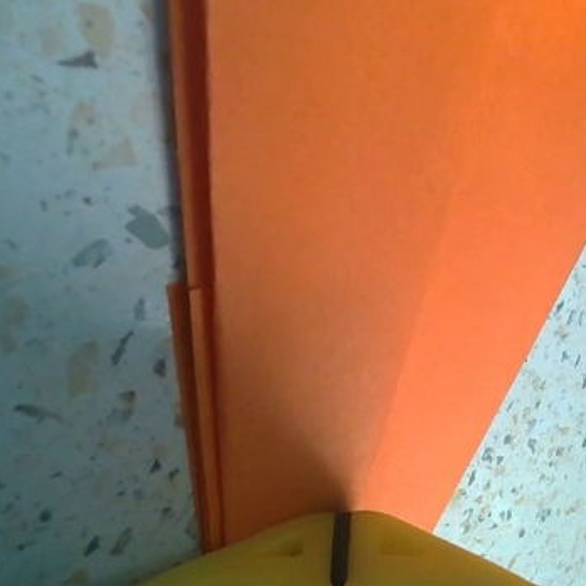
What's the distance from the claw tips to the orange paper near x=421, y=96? Roughly 62 millimeters.
